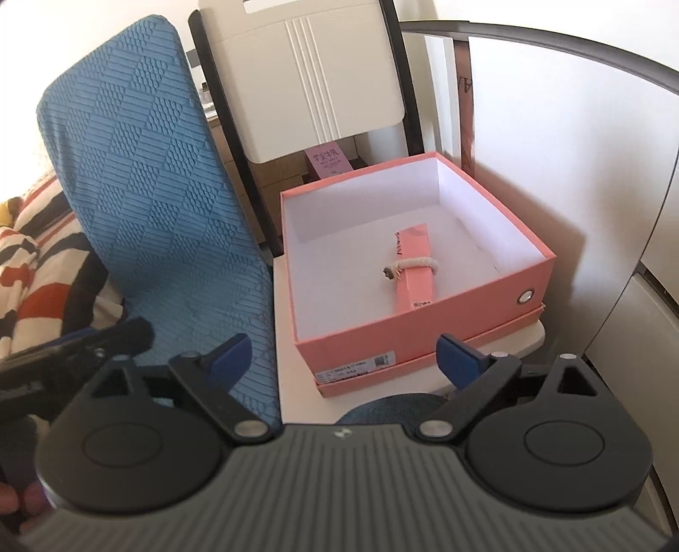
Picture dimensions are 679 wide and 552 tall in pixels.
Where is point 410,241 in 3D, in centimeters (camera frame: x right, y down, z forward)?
(9.7, -4.6, 48.2)

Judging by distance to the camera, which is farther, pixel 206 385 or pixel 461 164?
pixel 461 164

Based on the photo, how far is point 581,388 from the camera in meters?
0.068

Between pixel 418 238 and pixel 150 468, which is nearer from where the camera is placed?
pixel 150 468

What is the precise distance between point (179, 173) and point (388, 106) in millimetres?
382

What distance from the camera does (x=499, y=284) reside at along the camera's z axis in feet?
0.979

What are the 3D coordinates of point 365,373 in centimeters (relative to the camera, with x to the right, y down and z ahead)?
(2.0, 11.5, 34.4)

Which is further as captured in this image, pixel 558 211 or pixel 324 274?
pixel 324 274

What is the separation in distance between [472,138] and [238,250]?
46.6 centimetres

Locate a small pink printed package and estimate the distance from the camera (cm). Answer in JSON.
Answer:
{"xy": [327, 161], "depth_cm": 127.7}

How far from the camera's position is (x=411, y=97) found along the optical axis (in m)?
0.485

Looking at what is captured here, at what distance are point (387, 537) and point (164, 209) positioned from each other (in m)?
0.587

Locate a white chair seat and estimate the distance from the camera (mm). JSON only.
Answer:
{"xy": [291, 375], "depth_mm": 399}

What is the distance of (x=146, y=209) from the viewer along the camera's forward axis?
0.478 meters

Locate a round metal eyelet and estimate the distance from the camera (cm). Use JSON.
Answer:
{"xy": [526, 296], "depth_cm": 32.7}

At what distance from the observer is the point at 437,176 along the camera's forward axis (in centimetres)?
55.2

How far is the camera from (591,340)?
37.4cm

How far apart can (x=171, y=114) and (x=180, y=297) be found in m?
0.347

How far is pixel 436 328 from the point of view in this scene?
0.317 meters

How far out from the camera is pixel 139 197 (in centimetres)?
46.3
